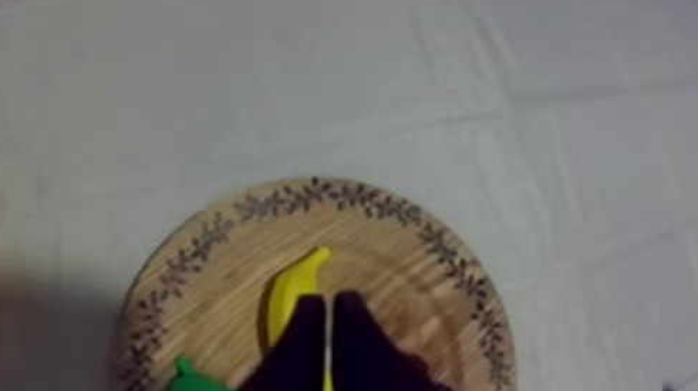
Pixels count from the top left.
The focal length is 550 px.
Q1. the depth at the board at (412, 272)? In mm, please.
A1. About 452 mm

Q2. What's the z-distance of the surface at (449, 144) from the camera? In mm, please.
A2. About 514 mm

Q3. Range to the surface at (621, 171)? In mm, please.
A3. About 570 mm

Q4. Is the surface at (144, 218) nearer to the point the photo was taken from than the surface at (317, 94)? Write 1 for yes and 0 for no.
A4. 1

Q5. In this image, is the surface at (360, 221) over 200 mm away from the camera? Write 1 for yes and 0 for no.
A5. 1

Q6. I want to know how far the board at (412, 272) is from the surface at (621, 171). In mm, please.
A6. About 298 mm

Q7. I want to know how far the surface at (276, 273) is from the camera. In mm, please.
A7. About 423 mm

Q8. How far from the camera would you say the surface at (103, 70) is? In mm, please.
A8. About 432 mm

